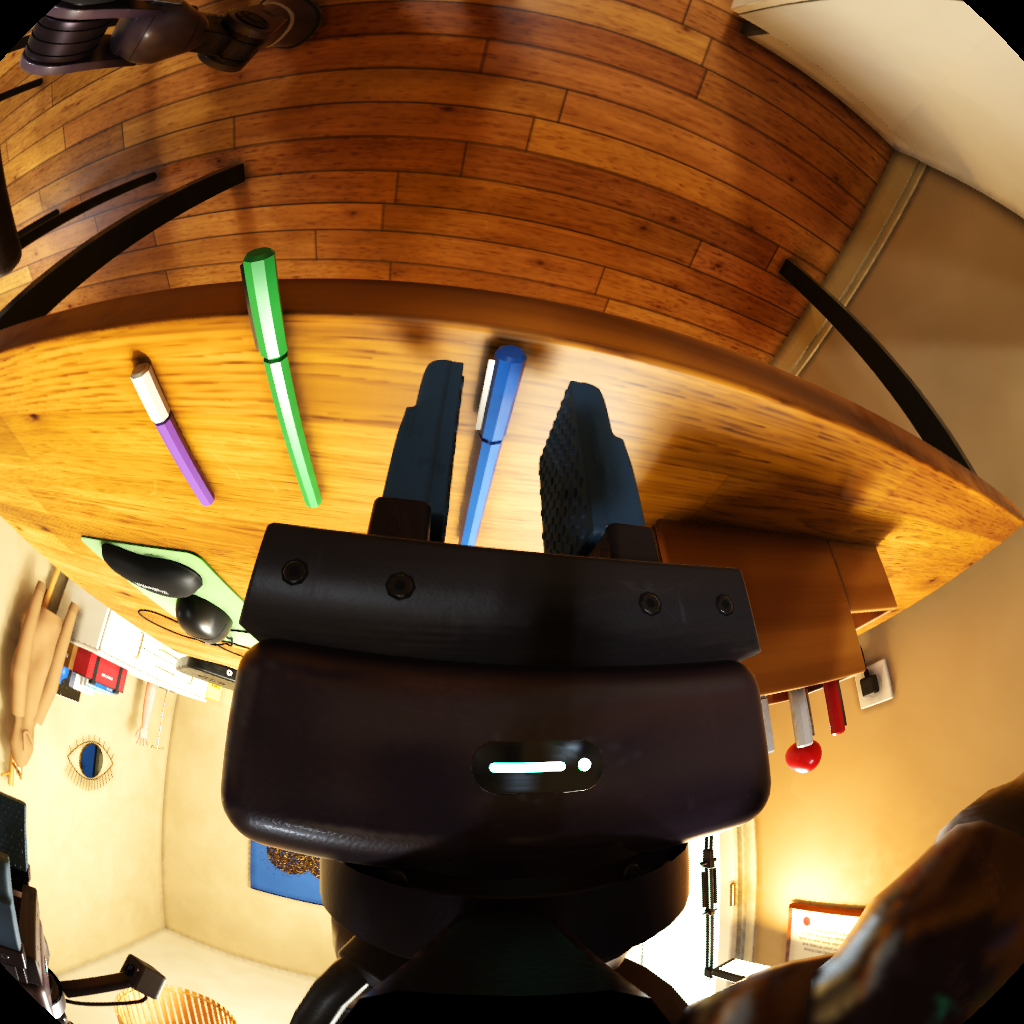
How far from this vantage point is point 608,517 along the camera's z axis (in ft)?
0.29

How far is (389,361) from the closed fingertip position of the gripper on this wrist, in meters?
0.05

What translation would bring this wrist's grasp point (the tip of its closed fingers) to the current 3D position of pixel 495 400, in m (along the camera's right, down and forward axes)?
(-0.004, -0.009, 0.014)

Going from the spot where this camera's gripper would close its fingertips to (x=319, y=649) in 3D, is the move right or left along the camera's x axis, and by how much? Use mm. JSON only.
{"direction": "left", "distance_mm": 27}

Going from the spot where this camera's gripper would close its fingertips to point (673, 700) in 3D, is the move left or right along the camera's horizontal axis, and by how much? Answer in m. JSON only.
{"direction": "right", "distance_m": 0.029}

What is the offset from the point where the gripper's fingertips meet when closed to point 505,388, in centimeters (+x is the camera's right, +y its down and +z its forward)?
(0.0, -1.2, 0.9)

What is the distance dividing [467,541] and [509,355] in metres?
0.12

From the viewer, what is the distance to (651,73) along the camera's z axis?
40.5 cm

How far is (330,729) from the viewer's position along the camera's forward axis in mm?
47

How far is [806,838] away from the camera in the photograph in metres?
0.55

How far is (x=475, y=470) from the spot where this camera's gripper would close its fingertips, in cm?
5.2

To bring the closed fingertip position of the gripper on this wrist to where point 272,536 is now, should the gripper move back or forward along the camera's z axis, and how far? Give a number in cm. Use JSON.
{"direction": "back", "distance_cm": 6.6}

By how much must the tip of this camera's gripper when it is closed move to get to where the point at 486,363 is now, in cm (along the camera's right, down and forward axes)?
(-0.7, -2.3, 1.3)

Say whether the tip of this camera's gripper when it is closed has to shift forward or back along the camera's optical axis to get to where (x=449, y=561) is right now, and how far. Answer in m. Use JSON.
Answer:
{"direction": "back", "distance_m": 0.061}

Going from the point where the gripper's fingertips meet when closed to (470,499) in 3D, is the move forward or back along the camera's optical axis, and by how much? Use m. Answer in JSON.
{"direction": "forward", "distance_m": 0.066}

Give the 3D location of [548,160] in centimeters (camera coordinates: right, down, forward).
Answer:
(7.0, -67.2, 58.2)

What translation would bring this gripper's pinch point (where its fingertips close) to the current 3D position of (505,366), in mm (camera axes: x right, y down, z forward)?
(0, -18, 2)

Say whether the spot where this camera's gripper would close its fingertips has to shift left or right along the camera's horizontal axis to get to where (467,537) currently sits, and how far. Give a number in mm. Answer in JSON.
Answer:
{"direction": "left", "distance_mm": 22}
